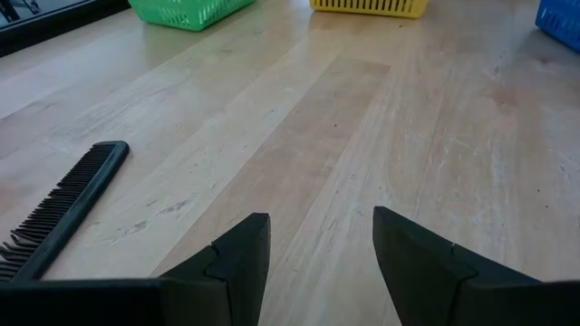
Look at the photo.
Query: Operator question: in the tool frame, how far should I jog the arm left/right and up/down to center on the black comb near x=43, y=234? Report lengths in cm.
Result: 12.9 left / 2.2 down
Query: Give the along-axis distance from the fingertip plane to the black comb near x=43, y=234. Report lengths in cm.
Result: 2.2
